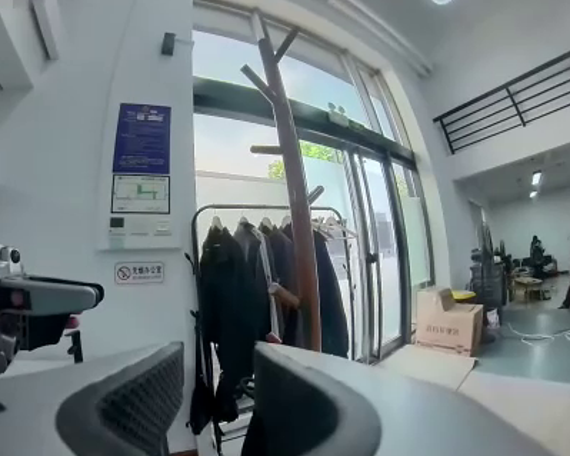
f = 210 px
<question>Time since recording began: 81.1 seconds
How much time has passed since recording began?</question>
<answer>81.1 seconds have passed since recording began.</answer>
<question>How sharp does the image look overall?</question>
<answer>Slightly soft and hazy</answer>
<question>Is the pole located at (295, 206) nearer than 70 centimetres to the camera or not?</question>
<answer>yes</answer>
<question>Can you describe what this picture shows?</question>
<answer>It shows a bright indoor space with dark clothes hanging on a rack behind a wooden coat stand, near tall glass doors, with a cardboard box to the right and gripper fingers at the bottom edge.</answer>
